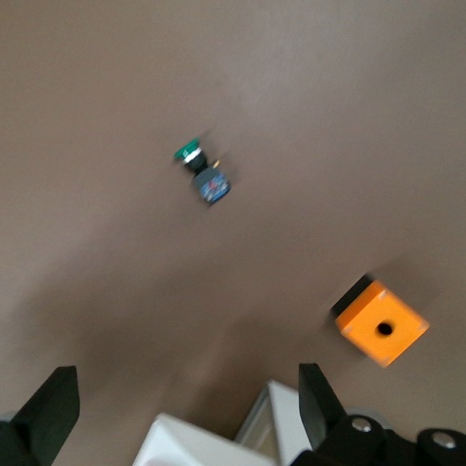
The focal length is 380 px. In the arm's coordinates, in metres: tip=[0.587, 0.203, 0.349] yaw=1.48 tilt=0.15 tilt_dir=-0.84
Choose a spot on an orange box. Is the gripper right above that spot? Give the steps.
Orange box: pixel (377, 320)
Where the gripper would land: (230, 220)
Gap right in the picture ≈ 0.184 m
Gap up in the picture ≈ -0.114 m
Picture right, in the arm's axes = (cos(yaw), sin(yaw)) = (cos(1.48), sin(1.48)) = (0.091, 0.996)
Picture up, in the arm's axes = (-sin(yaw), cos(yaw)) = (-0.996, 0.091)
Move = gap right × picture right + gap up × picture up = 0.184 × (0.091, 0.996) + (-0.114) × (-0.996, 0.091) = (0.130, 0.173) m
Goal = tip + move = (0.587, 0.203) + (0.130, 0.173) = (0.717, 0.376) m
Length of the move = √(0.130² + 0.173²) = 0.216 m
Lined up (within 0.02 m)? 0.216 ≥ 0.02, so no
